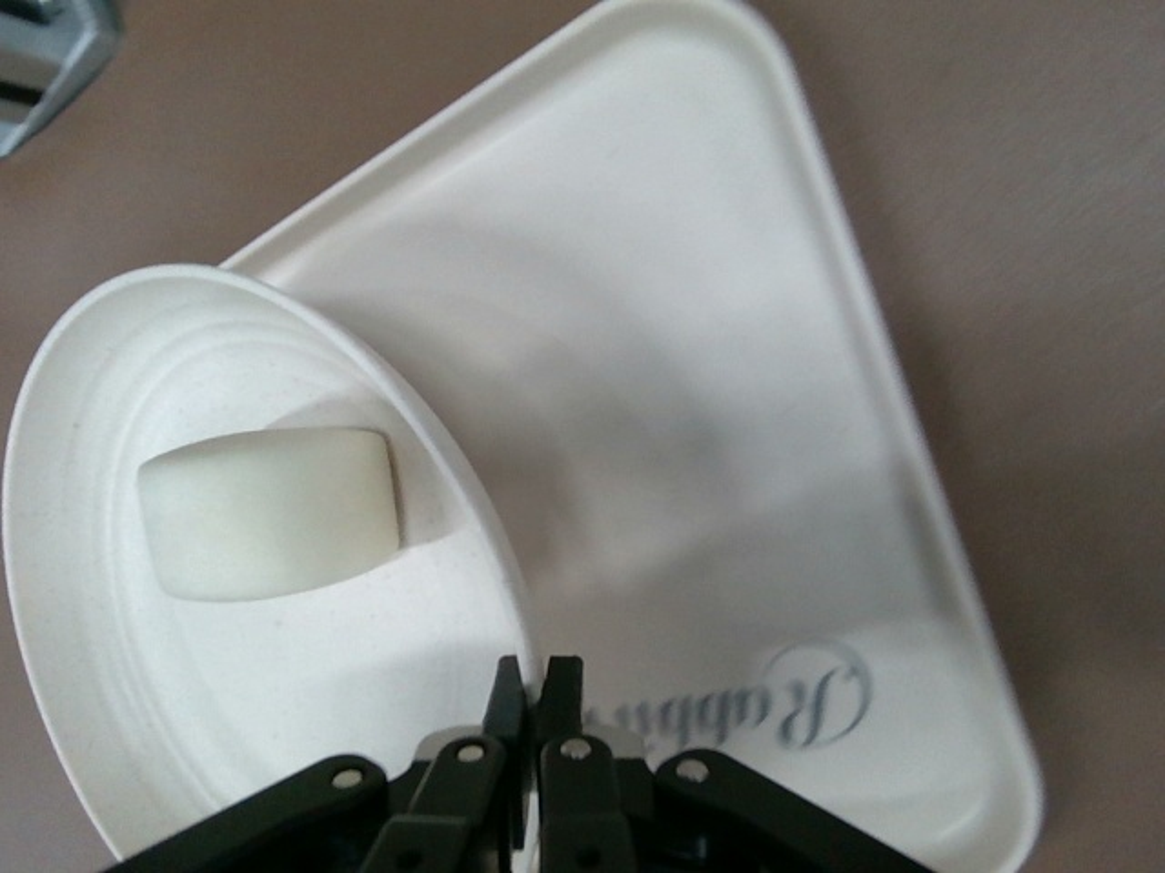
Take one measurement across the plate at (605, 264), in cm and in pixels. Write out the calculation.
Actual span ~ 22.1 cm
Opposite edges: (462, 100), (1038, 821)
Span in pixels = sqrt((1038 - 462)**2 + (821 - 100)**2) = 923 px
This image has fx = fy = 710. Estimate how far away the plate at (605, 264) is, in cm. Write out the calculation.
Depth = focal length * actual span / span in pixels = 710 * 22.1 / 923 = 17.0 cm
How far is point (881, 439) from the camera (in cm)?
16.1
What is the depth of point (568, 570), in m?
0.20
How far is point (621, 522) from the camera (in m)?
0.19
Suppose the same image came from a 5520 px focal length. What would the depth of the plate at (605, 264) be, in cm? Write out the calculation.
Depth = focal length * actual span / span in pixels = 5520 * 22.1 / 923 = 132.2 cm
